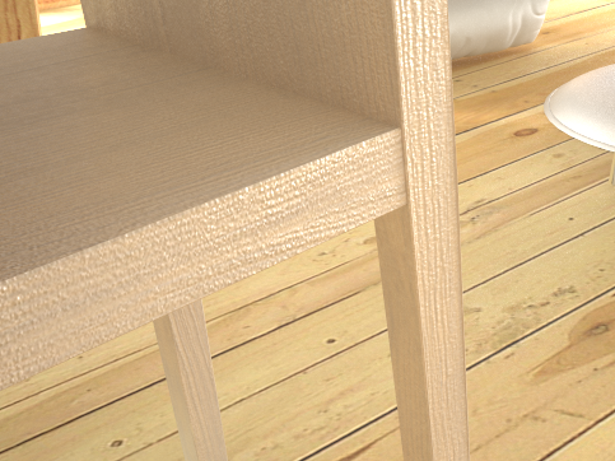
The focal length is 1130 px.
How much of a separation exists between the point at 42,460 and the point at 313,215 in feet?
2.01

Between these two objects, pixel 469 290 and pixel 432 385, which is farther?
pixel 469 290

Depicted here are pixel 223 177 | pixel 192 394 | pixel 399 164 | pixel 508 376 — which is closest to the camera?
pixel 223 177

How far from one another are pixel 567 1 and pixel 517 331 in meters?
1.66

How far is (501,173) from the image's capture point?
1.74 metres

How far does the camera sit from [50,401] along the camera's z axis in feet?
3.98

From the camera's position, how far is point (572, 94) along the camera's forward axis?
1.98m

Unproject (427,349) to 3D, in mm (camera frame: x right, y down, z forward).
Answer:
(77, 76, 722)

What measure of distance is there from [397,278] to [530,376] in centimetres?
55

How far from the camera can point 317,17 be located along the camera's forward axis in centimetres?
66

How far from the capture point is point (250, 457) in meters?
1.10

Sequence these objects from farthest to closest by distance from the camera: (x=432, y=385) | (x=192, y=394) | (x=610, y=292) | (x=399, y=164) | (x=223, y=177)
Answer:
(x=610, y=292), (x=192, y=394), (x=432, y=385), (x=399, y=164), (x=223, y=177)

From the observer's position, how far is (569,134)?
188cm

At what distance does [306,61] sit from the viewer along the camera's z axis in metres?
0.69

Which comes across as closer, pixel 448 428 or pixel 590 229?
pixel 448 428

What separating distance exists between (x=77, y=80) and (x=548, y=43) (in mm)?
1814

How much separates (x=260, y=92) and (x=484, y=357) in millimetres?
621

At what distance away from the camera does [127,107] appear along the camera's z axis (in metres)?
0.70

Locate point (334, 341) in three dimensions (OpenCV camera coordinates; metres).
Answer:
(0.03, 0.13, 1.30)

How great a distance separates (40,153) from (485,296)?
84 centimetres

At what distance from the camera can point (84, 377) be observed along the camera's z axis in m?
1.25

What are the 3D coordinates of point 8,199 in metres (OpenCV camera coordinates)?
(-0.15, -0.02, 0.57)

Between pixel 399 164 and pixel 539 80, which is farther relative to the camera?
pixel 539 80
